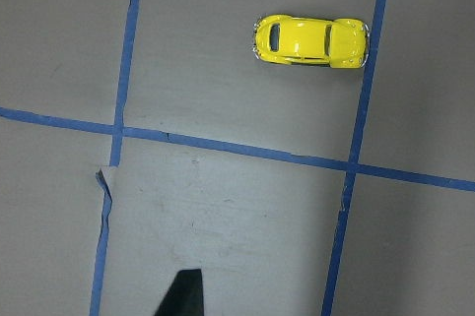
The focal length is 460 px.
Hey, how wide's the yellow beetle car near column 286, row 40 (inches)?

Approximately 1.6 in.

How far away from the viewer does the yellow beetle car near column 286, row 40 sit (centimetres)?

Approximately 42.4 cm.

